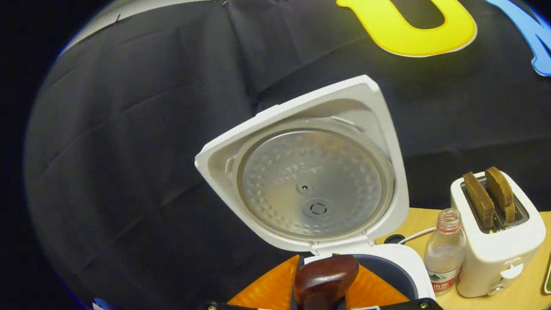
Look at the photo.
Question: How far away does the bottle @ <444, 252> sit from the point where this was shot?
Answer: The camera is 15.1 centimeters from the bottle @ <444, 252>.

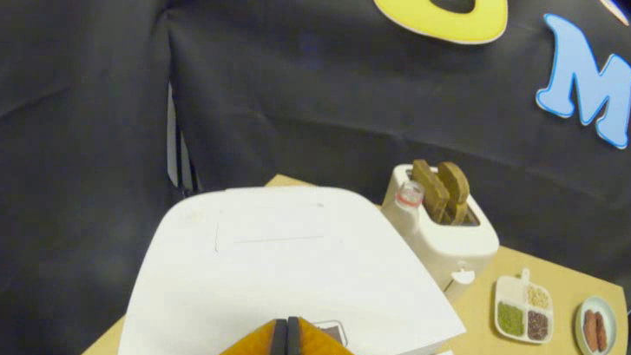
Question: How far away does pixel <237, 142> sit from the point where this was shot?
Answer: The camera is 77.1 centimeters from pixel <237, 142>.

